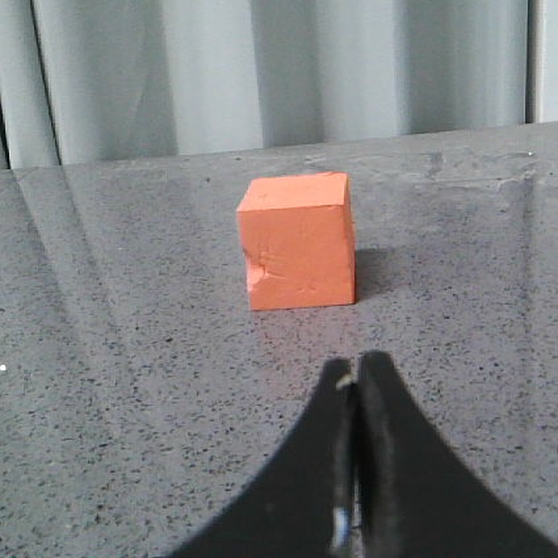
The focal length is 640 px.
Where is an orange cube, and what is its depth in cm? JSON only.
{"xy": [296, 219], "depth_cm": 34.9}
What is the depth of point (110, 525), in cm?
23.0
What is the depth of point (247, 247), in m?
0.356
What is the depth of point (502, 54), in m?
0.714
